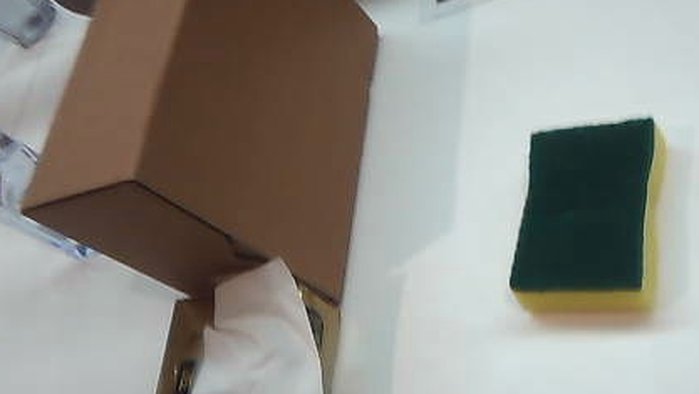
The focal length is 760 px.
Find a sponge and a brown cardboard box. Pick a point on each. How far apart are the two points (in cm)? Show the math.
Sponge: pixel (584, 245), depth ≈ 39.9 cm
Brown cardboard box: pixel (201, 156), depth ≈ 40.9 cm
Difference in the image plane ≈ 20.8 cm
Depth difference = 40.9 - 39.9 = 1.0 cm
Straight-line distance = √(difference in the image plane² + depth difference²) = √(20.8² + 1.0²) = 20.8 cm
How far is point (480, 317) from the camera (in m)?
0.45
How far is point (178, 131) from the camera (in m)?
0.40
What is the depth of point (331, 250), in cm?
49.5
